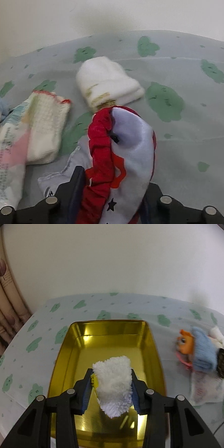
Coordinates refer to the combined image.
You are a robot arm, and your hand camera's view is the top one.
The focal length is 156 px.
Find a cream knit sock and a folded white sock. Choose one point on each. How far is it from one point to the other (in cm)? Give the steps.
Cream knit sock: at (45, 126), depth ≈ 14.9 cm
Folded white sock: at (107, 81), depth ≈ 16.8 cm
Difference in the image plane ≈ 8.1 cm
Depth difference = 16.8 - 14.9 = 1.9 cm
Total distance = sqrt(difference in the image plane^2 + depth difference^2) = sqrt(8.1^2 + 1.9^2) = 8.3 cm
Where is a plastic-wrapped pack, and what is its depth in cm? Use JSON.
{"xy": [5, 161], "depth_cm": 10.3}
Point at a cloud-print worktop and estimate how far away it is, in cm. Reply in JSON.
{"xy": [223, 136], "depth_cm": 13.1}
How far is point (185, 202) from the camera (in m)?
0.10
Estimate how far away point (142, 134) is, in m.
0.09
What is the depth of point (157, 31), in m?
0.28
